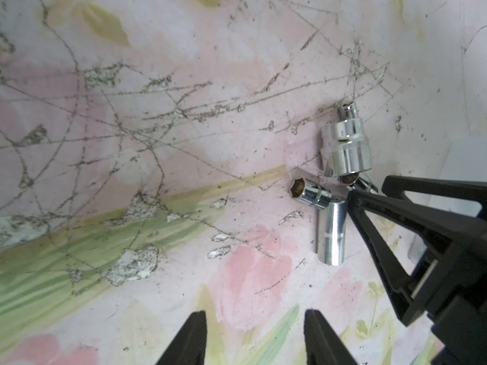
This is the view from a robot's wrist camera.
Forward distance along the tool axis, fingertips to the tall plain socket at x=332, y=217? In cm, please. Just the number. 7.8
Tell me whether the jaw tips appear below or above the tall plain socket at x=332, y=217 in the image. below
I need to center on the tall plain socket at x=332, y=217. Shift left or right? right
